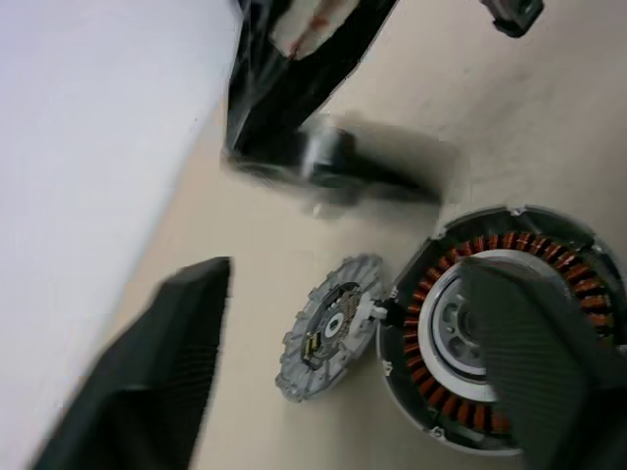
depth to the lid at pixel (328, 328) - 0.203 m
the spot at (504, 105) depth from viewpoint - 0.214 m
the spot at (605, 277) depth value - 0.117 m
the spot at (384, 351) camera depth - 0.162 m
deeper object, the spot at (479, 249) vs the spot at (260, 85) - the spot at (479, 249)
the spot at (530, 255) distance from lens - 0.137 m
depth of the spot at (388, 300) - 0.173 m
